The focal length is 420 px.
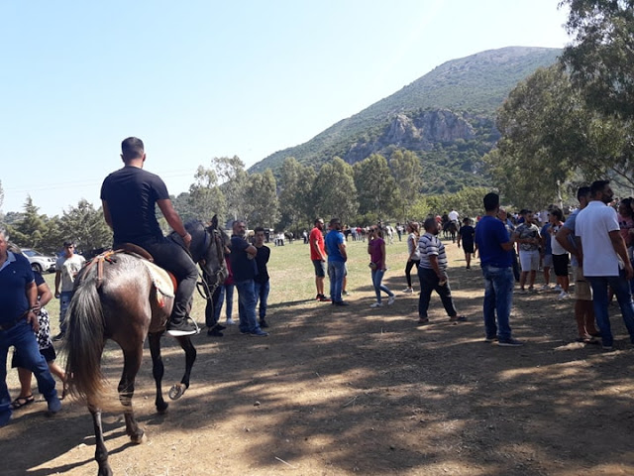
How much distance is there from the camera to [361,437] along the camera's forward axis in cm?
395

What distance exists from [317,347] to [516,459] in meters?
4.20

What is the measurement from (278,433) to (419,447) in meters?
1.36

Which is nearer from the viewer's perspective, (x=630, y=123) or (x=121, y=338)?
(x=121, y=338)

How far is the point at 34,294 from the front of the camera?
4.91m

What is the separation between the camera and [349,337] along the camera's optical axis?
777 cm

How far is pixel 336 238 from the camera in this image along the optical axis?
10.4 metres

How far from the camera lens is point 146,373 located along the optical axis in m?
6.57

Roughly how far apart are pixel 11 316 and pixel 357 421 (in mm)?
3887

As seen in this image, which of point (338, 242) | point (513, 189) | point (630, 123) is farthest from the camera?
point (513, 189)

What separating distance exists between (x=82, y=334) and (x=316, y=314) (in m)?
6.83

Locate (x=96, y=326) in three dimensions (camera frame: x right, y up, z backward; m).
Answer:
(-1.88, -0.76, -3.61)

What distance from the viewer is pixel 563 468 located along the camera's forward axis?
3254mm

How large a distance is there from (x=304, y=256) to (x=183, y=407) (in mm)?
25263

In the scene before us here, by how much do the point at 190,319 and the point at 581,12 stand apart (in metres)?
18.1

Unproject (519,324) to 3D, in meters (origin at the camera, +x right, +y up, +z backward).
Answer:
(3.76, -1.61, -7.84)

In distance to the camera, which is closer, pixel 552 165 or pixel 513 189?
pixel 552 165

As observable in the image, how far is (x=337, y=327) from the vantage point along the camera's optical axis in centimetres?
862

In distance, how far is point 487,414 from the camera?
4285mm

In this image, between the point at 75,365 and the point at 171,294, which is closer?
the point at 75,365

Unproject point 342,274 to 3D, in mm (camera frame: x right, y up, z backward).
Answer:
(643, -921, -10758)

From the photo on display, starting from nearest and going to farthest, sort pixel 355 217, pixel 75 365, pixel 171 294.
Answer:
pixel 75 365, pixel 171 294, pixel 355 217

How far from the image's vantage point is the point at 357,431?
13.4 feet
